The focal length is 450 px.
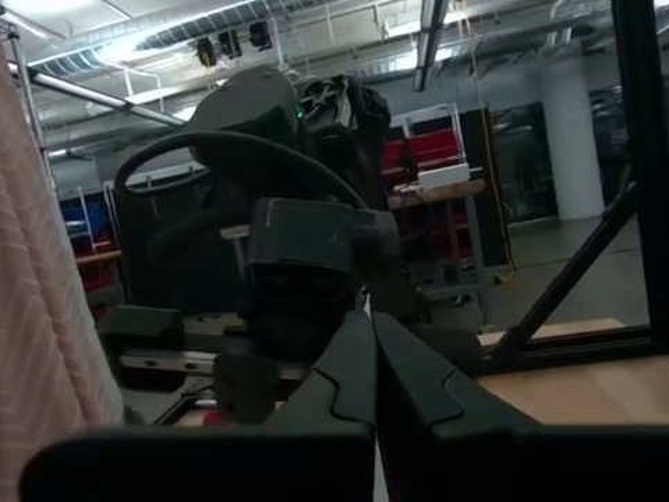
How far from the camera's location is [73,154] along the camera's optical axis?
17.342 ft

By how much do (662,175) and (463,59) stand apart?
5069mm

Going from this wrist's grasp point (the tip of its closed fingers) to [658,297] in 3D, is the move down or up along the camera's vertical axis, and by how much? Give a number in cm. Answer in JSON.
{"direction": "down", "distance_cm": 4.2}

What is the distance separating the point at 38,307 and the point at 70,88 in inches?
157.22

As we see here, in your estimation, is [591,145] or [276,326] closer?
[276,326]

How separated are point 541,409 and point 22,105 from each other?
156.8 cm

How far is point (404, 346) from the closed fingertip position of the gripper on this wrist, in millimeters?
25

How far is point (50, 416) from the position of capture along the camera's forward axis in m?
1.18

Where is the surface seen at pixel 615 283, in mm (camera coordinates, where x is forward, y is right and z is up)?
(3413, 2146, -251)

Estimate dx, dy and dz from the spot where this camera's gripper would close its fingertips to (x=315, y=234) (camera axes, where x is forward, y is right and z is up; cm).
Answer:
(8.7, -1.9, 2.7)

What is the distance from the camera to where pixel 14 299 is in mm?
1161

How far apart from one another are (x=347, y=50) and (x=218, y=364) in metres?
4.84

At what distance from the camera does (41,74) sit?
13.942 ft

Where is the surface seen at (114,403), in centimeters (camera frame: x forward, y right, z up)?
(146.1, -71.7, -49.9)

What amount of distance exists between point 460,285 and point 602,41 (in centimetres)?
388.9

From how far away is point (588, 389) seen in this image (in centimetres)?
55.1

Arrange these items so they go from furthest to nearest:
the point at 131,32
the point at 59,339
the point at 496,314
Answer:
the point at 131,32 → the point at 496,314 → the point at 59,339

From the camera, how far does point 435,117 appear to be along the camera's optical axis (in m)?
4.00

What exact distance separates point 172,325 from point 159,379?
0.03m

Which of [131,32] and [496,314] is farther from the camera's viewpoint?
[131,32]

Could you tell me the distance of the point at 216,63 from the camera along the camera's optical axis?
15.591 feet

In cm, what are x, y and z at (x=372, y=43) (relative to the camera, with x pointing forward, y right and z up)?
(459.6, 39.0, 210.7)

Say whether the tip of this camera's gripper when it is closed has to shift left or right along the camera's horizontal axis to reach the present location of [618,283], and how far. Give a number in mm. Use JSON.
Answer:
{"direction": "right", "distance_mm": 2148}

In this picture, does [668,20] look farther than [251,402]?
Yes

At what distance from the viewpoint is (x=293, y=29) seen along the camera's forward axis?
178.30 inches

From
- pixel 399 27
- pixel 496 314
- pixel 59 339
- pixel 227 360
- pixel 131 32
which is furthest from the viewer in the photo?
pixel 399 27

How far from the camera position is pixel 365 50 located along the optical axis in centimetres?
474.0
